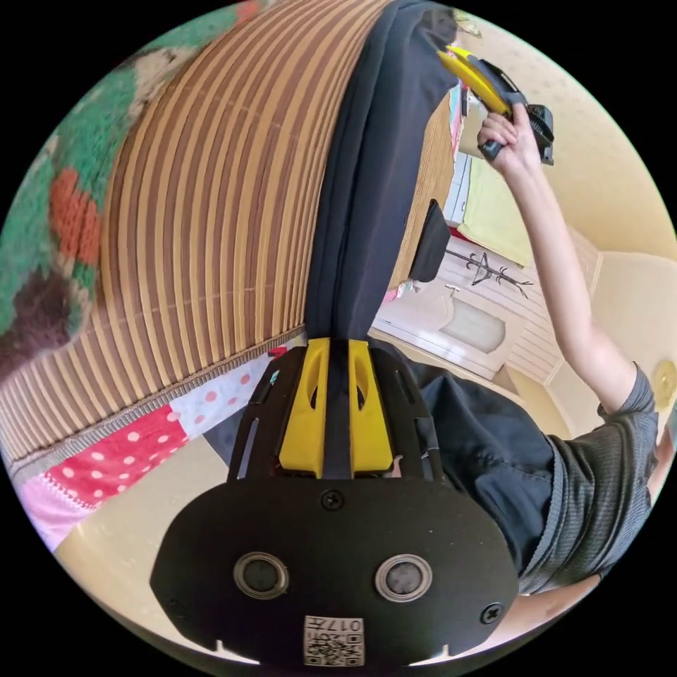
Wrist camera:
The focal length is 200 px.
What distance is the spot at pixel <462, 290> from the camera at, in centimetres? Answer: Close to 232.5 cm.
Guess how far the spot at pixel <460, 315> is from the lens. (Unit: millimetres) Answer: 2499 mm from the camera.
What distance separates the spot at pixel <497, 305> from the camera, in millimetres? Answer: Approximately 2173 mm.
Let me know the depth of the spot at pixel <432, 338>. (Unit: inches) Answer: Around 112.0 in.
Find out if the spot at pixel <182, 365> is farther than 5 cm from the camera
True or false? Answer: true
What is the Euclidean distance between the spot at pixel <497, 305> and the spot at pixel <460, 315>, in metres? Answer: Close to 0.552 m.
